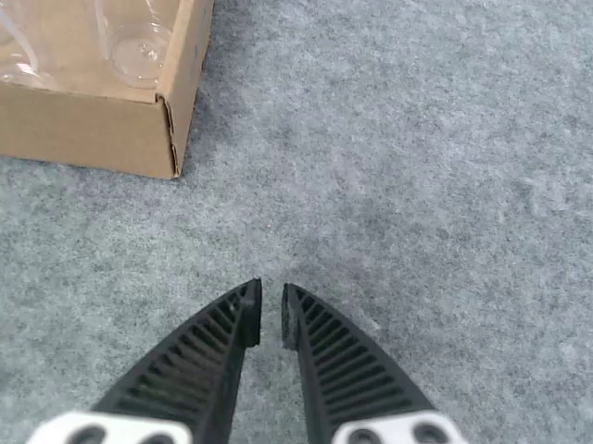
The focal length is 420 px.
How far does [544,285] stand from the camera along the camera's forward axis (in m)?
0.198

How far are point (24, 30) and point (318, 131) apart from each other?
0.137m

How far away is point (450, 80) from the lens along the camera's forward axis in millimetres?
233

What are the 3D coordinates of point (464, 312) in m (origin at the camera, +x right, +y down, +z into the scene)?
(0.071, 0.040, 0.186)

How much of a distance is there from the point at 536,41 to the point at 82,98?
0.844 ft

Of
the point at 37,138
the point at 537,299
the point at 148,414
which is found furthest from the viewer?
the point at 537,299

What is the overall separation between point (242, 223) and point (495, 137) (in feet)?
0.471

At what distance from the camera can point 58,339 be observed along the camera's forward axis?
0.153 metres

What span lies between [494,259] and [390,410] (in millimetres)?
134

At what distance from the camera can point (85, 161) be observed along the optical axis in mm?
168

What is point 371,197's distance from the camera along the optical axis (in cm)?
19.8

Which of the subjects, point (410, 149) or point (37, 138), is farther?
point (410, 149)

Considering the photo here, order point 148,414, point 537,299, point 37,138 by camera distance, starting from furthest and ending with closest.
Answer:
point 537,299
point 37,138
point 148,414

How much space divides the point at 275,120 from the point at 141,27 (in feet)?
0.245

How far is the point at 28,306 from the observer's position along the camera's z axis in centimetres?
15.5

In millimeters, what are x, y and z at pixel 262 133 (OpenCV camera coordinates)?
(-20, -43, 200)

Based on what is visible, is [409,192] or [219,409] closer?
[219,409]

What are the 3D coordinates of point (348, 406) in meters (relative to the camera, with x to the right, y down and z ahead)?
(0.009, 0.039, 0.088)

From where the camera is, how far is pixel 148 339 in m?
0.159

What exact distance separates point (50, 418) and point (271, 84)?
168mm

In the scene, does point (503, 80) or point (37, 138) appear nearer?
point (37, 138)

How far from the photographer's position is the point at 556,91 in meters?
0.246

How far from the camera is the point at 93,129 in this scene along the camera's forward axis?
14.8 centimetres
